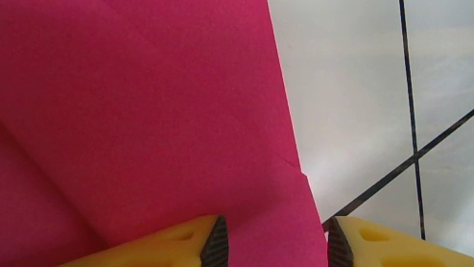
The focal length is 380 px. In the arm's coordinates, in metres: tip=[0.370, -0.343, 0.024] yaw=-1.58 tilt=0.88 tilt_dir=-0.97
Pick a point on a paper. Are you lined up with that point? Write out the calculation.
Paper: at (140, 103)
Where the gripper would land if lowered straight down: (253, 225)
Gap right in the picture ≈ -0.031 m
Gap up in the picture ≈ 0.033 m
Picture right, in the arm's axes = (cos(yaw), sin(yaw)) = (cos(-1.58), sin(-1.58)) = (-0.009, -1.000)
Picture up, in the arm's axes = (-sin(yaw), cos(yaw)) = (1.000, -0.009)
Move = gap right · picture right + gap up · picture up = -0.031 · (-0.009, -1.000) + 0.033 · (1.000, -0.009) = (0.033, 0.031) m
Target = tip + move = (0.370, -0.343) + (0.033, 0.031) = (0.403, -0.312) m
Length of the move = √(0.033² + 0.031²) = 0.045 m
Lined up (within 0.02 m)? 0.045 ≥ 0.02, so no
